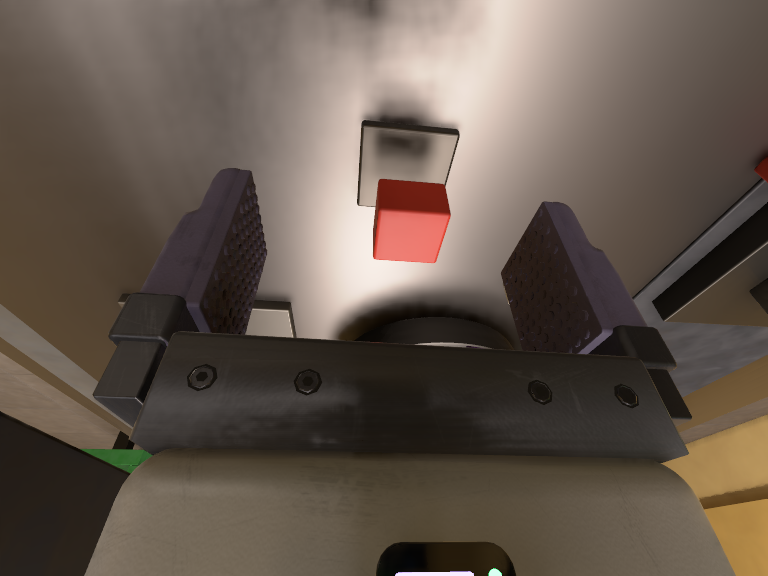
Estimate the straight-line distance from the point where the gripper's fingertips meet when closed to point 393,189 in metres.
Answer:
0.068

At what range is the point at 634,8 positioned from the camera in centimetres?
17.2

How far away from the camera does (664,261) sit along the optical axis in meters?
0.316

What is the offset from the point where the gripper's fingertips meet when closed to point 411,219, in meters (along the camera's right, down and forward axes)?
(0.010, -0.014, 0.054)

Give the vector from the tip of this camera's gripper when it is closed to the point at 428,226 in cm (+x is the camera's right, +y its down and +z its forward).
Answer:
(2.0, -1.1, 5.8)

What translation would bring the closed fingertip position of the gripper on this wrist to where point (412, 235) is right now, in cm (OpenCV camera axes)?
(1.2, -0.7, 6.3)

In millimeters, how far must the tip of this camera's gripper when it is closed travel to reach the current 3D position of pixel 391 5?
121

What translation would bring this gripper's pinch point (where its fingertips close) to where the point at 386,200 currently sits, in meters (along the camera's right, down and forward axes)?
(-0.003, -0.024, 0.054)

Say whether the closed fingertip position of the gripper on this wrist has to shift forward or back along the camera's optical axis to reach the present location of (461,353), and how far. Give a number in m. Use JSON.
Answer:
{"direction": "back", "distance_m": 0.060}

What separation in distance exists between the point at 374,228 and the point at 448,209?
45 millimetres

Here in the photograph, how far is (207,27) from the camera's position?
176 mm

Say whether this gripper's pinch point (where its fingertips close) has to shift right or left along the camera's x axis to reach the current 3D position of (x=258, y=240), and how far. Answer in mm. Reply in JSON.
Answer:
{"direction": "left", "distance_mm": 47}

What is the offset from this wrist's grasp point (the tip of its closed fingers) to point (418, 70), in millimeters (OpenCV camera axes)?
(15, -97, 63)

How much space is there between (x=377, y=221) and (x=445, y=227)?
3.6 cm

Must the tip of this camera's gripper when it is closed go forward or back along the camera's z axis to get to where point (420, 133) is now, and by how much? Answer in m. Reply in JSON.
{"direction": "forward", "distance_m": 0.083}

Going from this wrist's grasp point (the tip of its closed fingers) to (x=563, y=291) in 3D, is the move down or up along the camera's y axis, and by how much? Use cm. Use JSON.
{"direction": "down", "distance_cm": 2.3}

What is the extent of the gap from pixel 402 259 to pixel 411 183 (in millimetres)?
43

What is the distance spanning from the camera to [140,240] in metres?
0.288

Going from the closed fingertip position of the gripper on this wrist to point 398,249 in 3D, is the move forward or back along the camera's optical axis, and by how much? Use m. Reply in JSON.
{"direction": "forward", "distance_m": 0.071}

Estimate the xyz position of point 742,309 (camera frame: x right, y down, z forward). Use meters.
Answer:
(0.330, 0.020, 0.327)
